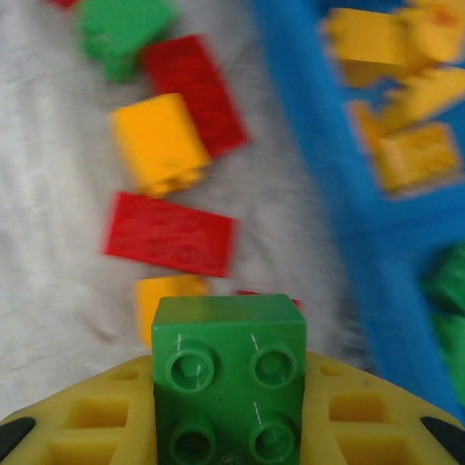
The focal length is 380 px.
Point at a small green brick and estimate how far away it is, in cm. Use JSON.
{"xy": [463, 336], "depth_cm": 21.1}
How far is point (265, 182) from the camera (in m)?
0.226
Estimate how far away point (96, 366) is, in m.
0.186
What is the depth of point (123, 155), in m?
0.203
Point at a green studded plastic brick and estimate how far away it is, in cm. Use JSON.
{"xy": [228, 354], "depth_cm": 7.6}
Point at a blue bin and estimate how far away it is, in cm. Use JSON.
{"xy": [389, 239], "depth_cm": 17.3}
